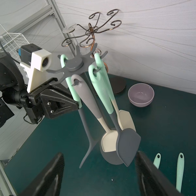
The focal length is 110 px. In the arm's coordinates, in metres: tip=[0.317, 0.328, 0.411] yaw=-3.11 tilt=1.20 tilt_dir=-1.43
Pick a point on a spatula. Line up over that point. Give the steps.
Spatula: pixel (68, 81)
Where the gripper would land: (130, 189)
Gap right in the image ≈ -0.060 m
Gap up in the image ≈ 0.125 m
Image right, in the arm's axes = (cos(yaw), sin(yaw)) = (cos(-3.11), sin(-3.11)) = (-1.000, -0.032)
Image up, in the arm's axes = (-sin(yaw), cos(yaw)) = (0.032, -1.000)
Move = gap right × image right + gap up × image up = -0.060 × (-1.000, -0.032) + 0.125 × (0.032, -1.000) = (0.064, -0.123) m
Target = tip + move = (0.317, 0.328) + (0.064, -0.123) = (0.381, 0.205) m
Length of the move = √(0.064² + (-0.123)²) = 0.139 m
Already lined up (within 0.02 m)? 0.139 ≥ 0.02, so no
